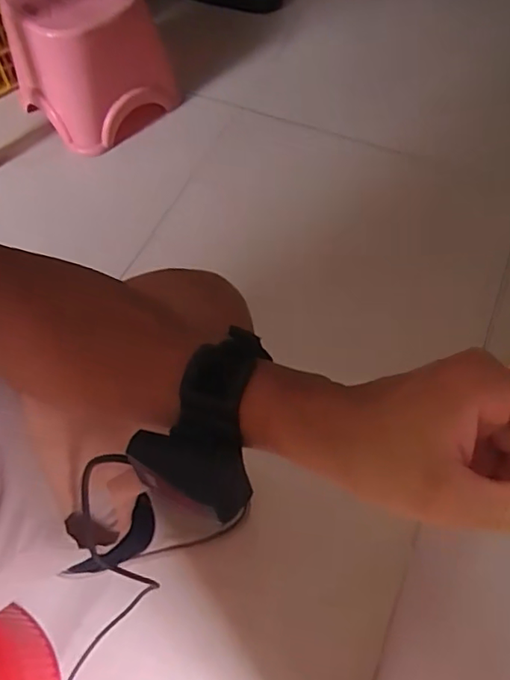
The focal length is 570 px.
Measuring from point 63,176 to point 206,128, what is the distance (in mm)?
324

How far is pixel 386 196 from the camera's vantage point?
1.280 meters

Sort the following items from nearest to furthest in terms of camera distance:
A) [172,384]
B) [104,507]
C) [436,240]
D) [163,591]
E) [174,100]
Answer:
[172,384] < [104,507] < [163,591] < [174,100] < [436,240]

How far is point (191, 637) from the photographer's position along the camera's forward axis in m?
0.711

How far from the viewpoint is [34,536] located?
1.449ft

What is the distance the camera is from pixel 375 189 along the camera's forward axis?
4.177 feet

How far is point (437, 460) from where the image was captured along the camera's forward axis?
0.256 m

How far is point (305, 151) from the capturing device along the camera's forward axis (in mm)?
1227

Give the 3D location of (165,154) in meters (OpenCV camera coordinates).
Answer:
(-0.190, -0.392, 1.212)

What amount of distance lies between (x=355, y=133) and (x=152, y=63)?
1.395 ft

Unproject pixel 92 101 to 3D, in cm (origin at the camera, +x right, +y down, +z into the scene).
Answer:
(-30.9, -45.4, 108.8)

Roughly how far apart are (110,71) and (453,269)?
2.813 ft

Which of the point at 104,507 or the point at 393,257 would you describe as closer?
the point at 104,507

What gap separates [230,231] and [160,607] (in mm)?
931

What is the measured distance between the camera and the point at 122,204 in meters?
1.221

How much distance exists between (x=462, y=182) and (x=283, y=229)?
419mm

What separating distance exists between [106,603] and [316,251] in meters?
0.941

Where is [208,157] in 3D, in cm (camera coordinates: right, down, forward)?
(-10.5, -41.2, 129.3)

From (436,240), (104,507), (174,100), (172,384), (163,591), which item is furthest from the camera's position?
(436,240)

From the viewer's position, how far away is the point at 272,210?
4.456 ft

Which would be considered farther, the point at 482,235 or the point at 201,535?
the point at 482,235

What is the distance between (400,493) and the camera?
26.2cm

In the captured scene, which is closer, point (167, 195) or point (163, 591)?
point (163, 591)
